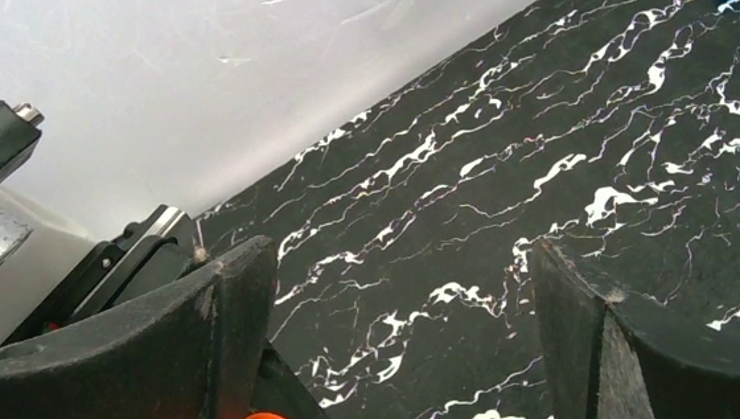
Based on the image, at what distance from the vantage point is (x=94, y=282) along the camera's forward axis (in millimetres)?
159

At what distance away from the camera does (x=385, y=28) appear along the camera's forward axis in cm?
60.8

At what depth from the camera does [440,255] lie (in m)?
0.496

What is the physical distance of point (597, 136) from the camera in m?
0.485

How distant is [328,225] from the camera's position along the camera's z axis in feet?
1.872

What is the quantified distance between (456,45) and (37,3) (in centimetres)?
39.2

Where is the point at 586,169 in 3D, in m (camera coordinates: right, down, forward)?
(0.185, -0.034, 0.474)

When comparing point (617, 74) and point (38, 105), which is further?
point (38, 105)

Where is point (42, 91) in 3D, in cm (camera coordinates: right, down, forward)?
(-29.3, -10.7, 54.4)

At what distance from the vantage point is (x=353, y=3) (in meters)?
0.577

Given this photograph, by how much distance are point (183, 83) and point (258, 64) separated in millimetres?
75

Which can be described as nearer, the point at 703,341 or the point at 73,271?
the point at 703,341

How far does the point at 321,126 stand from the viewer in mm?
647

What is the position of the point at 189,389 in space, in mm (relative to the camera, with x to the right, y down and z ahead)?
(-30, 30, 100)

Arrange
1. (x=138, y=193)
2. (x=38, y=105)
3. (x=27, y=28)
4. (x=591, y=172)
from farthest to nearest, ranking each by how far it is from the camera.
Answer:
(x=138, y=193) > (x=38, y=105) > (x=27, y=28) > (x=591, y=172)

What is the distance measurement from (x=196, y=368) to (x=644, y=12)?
56.8 cm

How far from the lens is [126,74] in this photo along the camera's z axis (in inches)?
21.88

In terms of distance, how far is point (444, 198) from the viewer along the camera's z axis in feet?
1.721

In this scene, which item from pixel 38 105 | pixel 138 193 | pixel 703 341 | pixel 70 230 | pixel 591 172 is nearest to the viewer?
pixel 703 341

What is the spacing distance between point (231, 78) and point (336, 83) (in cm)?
11.1

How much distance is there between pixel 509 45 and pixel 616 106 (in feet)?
0.480

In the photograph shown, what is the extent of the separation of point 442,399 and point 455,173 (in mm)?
205
